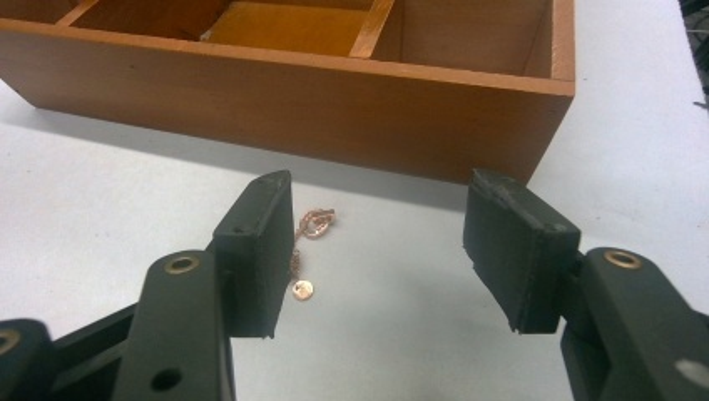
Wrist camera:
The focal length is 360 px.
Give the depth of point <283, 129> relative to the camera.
0.152 m
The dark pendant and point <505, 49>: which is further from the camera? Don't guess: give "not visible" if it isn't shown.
not visible
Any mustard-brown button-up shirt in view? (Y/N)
N
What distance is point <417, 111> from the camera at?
0.123 m
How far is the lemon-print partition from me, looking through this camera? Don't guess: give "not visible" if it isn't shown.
not visible
